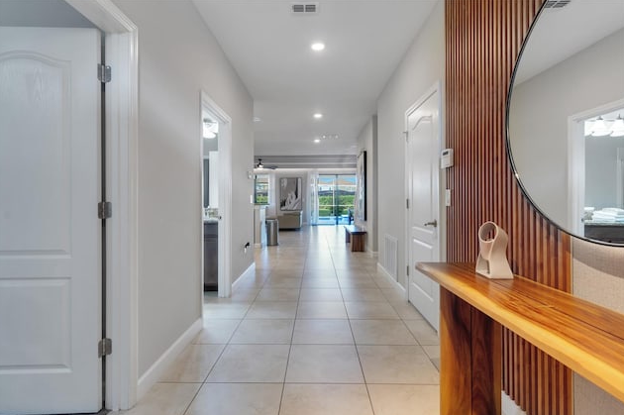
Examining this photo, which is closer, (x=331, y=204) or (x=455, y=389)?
(x=455, y=389)

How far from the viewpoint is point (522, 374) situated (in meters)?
1.56

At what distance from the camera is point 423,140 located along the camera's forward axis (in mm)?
3044

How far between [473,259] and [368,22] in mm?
2341

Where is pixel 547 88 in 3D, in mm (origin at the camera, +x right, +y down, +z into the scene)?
(1007, -509, 1360)

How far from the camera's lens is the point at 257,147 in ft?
33.8

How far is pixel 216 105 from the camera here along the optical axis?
3.33 meters

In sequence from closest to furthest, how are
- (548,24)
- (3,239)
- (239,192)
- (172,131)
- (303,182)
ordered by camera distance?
(548,24)
(3,239)
(172,131)
(239,192)
(303,182)

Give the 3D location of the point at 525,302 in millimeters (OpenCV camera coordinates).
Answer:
(769, 343, 1143)

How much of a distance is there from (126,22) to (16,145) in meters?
0.87

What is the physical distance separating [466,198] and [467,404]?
123cm

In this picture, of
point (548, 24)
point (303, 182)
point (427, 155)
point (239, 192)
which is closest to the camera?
point (548, 24)

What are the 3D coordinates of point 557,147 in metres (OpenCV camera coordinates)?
(1.02, -0.25, 1.32)

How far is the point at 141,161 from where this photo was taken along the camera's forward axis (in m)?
1.89

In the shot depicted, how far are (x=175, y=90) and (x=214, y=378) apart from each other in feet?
6.78

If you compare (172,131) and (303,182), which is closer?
(172,131)

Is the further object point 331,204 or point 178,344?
point 331,204

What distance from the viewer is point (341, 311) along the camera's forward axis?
330 cm

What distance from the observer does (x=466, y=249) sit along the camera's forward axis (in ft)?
7.15

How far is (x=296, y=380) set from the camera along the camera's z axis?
6.65ft

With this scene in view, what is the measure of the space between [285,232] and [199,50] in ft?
31.3

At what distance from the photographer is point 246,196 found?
4.84 metres

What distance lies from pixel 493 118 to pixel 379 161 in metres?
3.32
